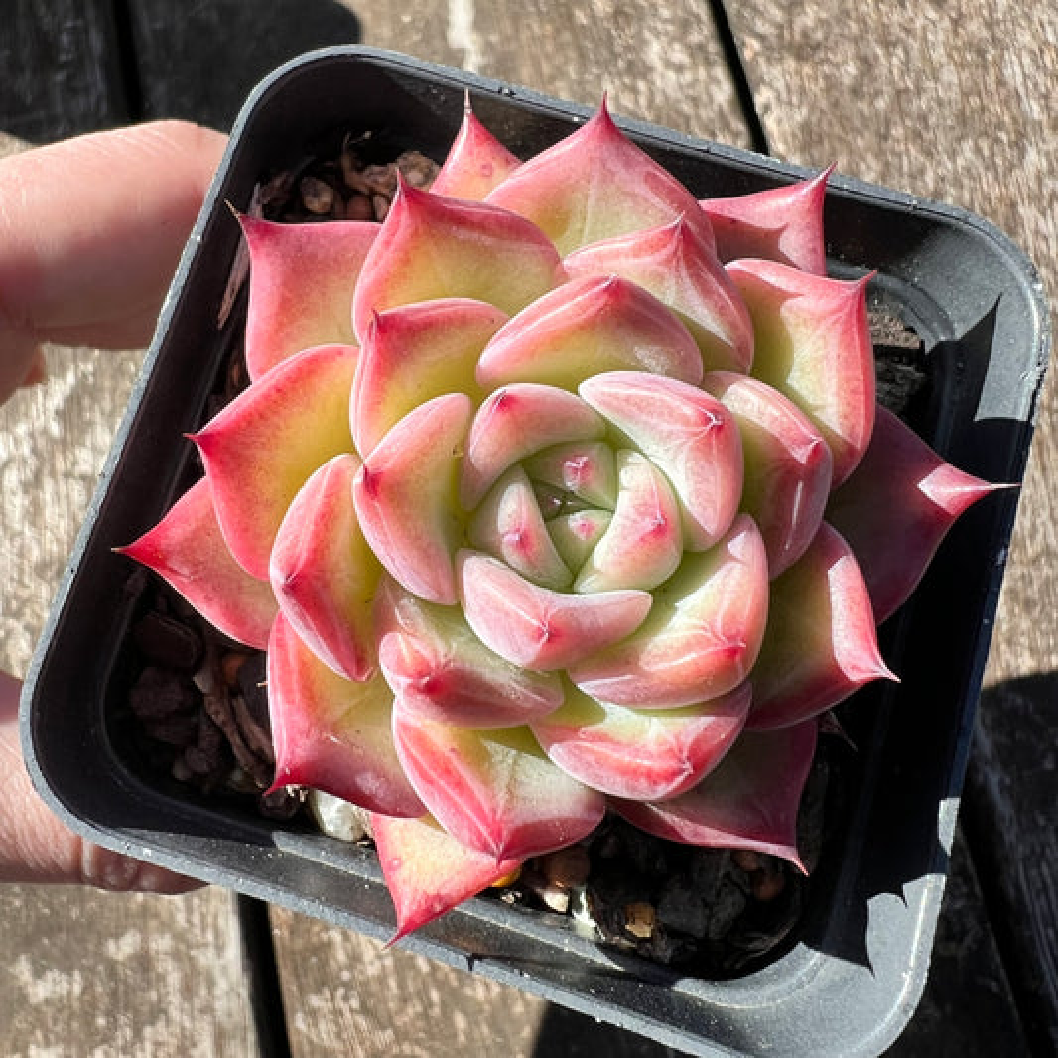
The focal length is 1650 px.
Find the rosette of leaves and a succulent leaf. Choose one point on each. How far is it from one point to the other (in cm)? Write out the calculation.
Rosette of leaves: at (558, 507), depth ≈ 13.9 cm
Succulent leaf: at (274, 447), depth ≈ 13.8 cm
Offset across the image ≈ 2.4 cm
Depth offset = 13.9 - 13.8 = 0.1 cm
Total distance = √(offset across the image² + depth offset²) = √(2.4² + 0.1²) = 2.4 cm
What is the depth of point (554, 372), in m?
0.14
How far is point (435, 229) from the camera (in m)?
0.14
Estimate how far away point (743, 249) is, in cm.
15.2
